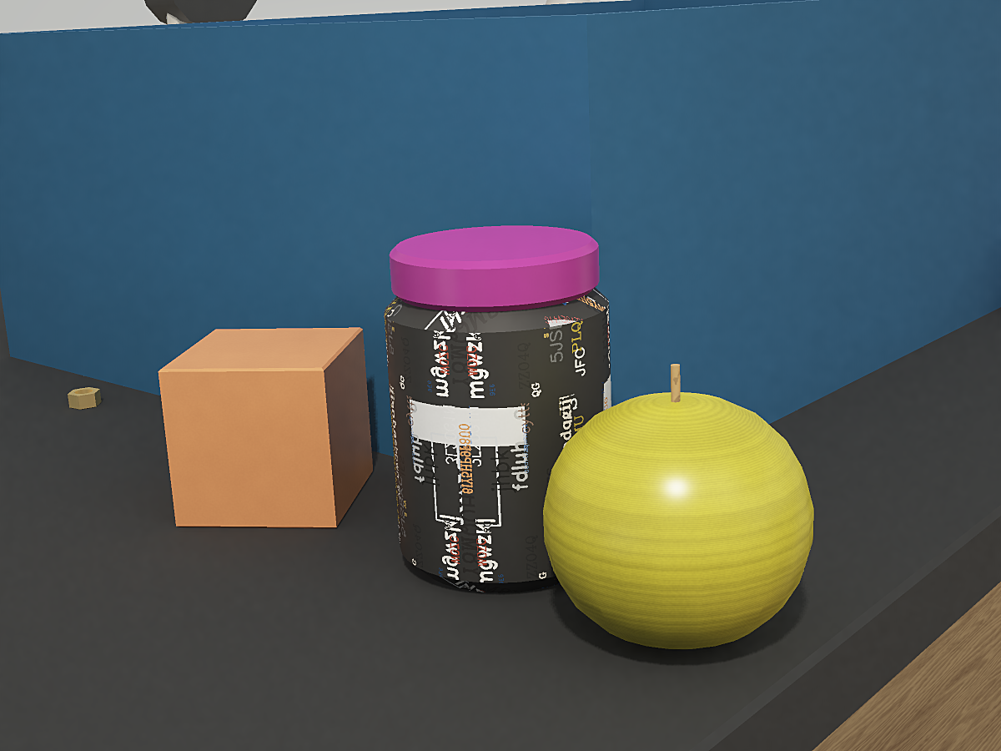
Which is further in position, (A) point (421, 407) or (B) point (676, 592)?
(A) point (421, 407)

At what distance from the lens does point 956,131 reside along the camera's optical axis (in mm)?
665

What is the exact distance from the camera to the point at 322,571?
0.44 m

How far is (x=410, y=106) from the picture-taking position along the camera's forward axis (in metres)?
0.49

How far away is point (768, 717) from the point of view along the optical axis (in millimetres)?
350

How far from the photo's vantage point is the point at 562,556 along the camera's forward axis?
0.36m

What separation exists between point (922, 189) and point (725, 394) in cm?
18.6

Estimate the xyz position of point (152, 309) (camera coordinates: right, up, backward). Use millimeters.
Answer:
(-164, 31, -633)

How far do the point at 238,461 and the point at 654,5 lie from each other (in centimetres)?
75.0

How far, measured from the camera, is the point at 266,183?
0.56m

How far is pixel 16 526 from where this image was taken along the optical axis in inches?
19.17

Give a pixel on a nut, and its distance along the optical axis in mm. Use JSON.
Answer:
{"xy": [84, 398], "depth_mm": 628}

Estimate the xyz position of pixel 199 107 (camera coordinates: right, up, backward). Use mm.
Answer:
(-128, 114, -574)

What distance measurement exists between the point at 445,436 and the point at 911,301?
0.34 m

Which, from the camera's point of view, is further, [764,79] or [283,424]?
[764,79]

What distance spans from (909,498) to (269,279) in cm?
27.4

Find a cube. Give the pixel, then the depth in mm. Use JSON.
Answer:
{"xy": [268, 427], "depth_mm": 464}

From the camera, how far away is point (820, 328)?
0.59 meters

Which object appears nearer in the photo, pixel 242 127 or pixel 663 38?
pixel 663 38
